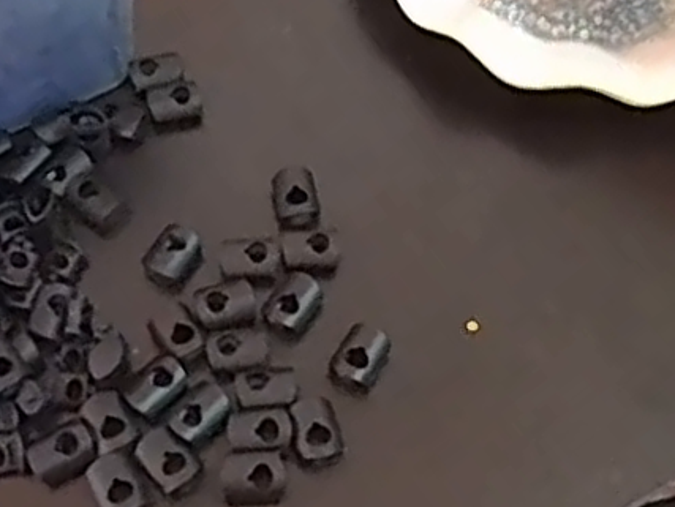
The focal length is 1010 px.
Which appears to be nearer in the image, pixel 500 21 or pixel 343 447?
pixel 343 447

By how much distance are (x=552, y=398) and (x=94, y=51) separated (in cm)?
20.1

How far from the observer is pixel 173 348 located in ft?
1.089

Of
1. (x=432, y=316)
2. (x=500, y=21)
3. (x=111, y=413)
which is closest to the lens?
(x=111, y=413)

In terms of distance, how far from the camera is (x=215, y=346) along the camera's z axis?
1.083ft

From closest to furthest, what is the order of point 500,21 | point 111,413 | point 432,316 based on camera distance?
point 111,413 < point 432,316 < point 500,21

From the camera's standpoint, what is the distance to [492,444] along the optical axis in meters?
0.332

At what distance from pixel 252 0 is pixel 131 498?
0.716ft

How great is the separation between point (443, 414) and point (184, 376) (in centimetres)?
8.7

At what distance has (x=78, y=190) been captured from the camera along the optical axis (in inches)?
13.99

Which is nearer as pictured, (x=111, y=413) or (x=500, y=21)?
(x=111, y=413)

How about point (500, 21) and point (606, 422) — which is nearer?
point (606, 422)

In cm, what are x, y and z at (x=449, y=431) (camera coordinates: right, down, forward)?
(3.7, 5.9, 33.4)

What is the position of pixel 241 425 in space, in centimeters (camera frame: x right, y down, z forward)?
(-3.1, 5.5, 31.9)

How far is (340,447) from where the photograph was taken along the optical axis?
1.069ft

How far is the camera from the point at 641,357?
1.150ft

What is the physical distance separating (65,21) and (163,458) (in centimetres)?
14.9

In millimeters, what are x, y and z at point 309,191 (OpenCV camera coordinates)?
(-10, -22, 362)

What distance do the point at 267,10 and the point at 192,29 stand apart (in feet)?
0.110

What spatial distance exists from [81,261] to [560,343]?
6.63 inches

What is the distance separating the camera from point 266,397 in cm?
32.5

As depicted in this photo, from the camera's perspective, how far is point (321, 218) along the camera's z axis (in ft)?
1.189

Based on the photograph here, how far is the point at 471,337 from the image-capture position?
34.7 centimetres
